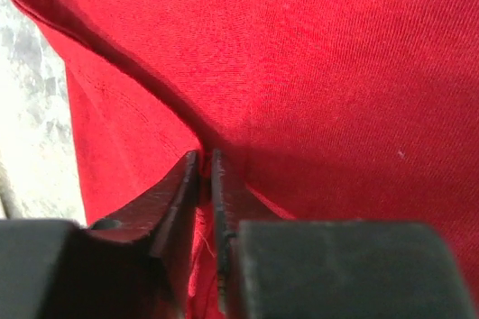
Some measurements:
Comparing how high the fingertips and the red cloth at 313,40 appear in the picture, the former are lower.
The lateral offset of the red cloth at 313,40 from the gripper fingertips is 3 cm right.
